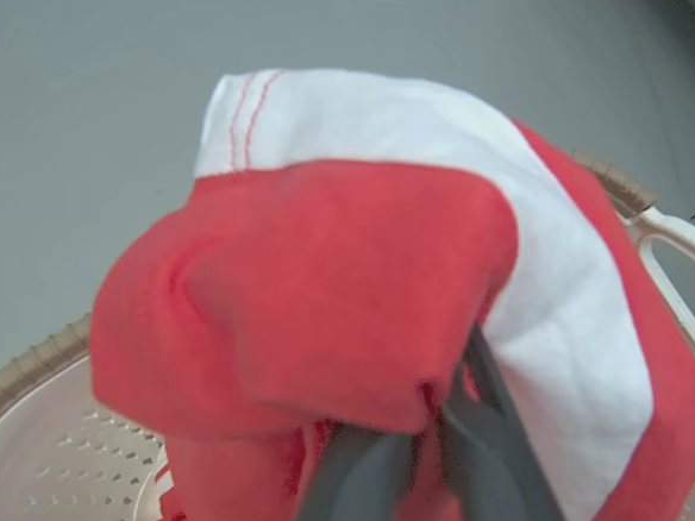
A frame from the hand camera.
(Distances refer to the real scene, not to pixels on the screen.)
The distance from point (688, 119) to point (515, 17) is 6 inches.
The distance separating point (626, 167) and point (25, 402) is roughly 15 inches.
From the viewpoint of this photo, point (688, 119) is 16 inches away.
